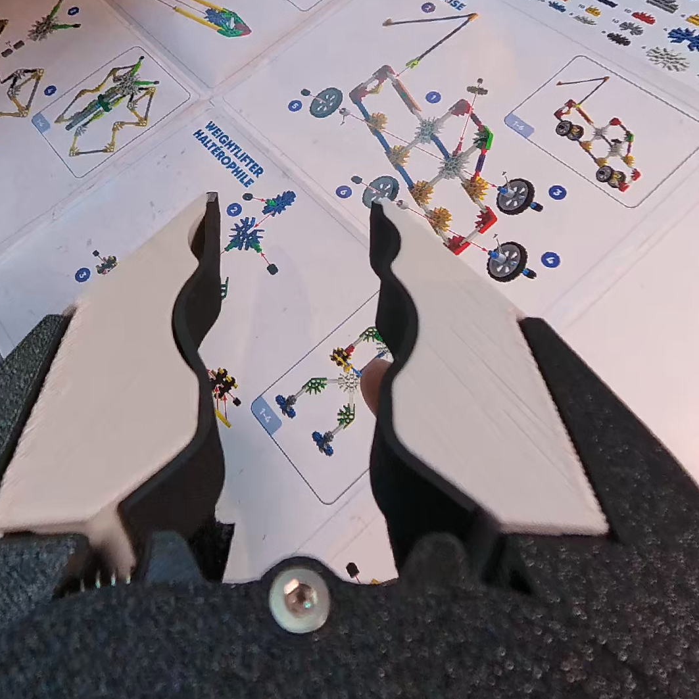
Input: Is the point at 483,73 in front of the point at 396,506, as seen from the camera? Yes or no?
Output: no
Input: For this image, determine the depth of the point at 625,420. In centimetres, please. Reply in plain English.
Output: The point at 625,420 appears at a camera distance of 8.2 cm.
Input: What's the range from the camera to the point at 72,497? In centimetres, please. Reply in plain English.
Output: The camera depth at the point at 72,497 is 6.6 cm.
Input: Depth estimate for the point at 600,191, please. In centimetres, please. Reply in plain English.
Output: Seen from the camera, the point at 600,191 lies at a depth of 21.7 cm.
